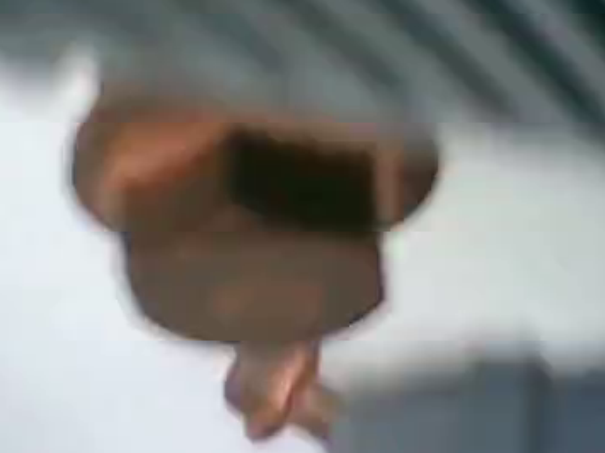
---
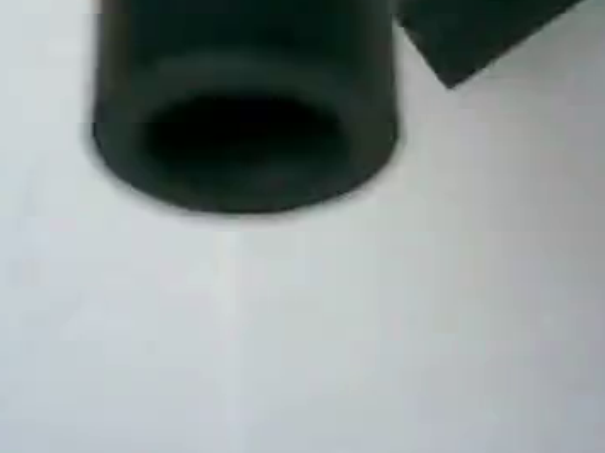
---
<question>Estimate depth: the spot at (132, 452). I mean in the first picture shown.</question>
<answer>Approx. 233 millimeters.</answer>
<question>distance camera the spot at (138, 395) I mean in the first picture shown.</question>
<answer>Approx. 238 millimeters.</answer>
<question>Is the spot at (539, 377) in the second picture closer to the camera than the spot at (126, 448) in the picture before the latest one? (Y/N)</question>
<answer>N.</answer>
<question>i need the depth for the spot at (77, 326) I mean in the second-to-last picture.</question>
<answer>Approx. 242 millimeters.</answer>
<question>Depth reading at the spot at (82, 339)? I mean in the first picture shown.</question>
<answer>Approx. 241 millimeters.</answer>
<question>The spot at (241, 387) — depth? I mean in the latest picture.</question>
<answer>Approx. 270 millimeters.</answer>
